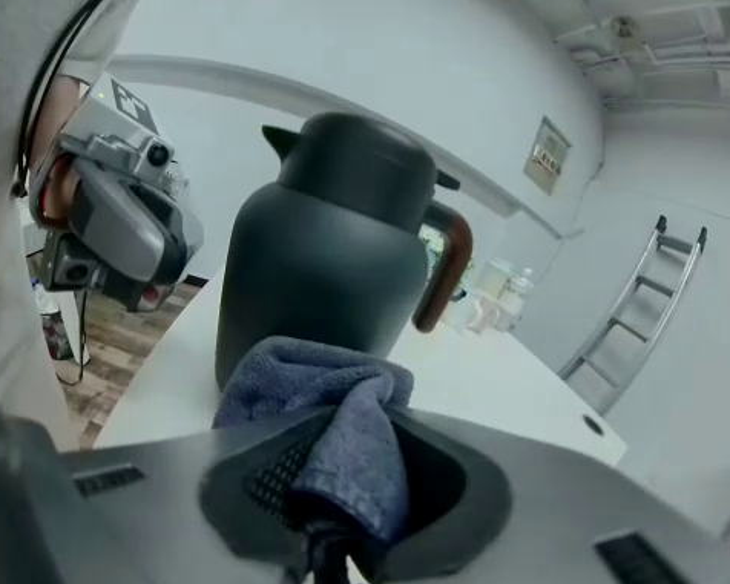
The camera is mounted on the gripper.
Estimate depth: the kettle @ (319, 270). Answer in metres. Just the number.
0.11

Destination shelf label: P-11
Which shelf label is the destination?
The destination shelf label is P-11.

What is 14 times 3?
14 times 3 is 42.

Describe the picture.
A gripper holds a blue-grey cloth against a dark jug with a brown handle on a white table, with another robot gripper at the left and a ladder leaning on the wall.

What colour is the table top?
The table top is white.

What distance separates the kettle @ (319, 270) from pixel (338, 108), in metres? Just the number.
1.60

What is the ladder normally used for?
A ladder is used for climbing up to reach high places.

